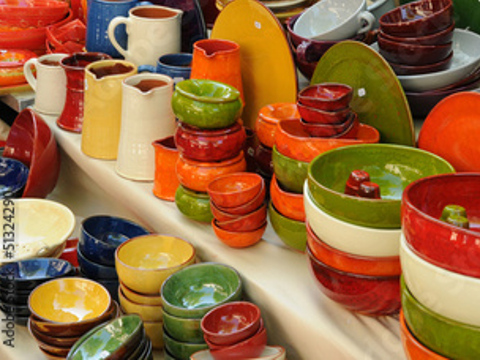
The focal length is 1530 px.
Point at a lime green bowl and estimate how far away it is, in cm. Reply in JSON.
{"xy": [379, 172], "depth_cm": 242.3}
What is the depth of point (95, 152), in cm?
285.0
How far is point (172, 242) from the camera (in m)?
2.564
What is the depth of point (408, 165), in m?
2.427
